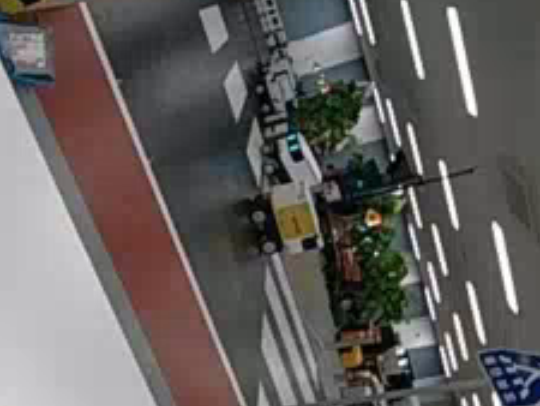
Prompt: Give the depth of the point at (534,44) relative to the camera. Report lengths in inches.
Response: about 168.0 in

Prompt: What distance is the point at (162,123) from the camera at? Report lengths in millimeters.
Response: about 3583 mm

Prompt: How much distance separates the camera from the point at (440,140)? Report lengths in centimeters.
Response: about 874.7 cm

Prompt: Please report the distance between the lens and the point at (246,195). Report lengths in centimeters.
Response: about 589.3 cm

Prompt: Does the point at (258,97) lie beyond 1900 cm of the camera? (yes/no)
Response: no

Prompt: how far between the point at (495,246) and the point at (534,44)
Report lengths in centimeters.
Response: about 362.9 cm

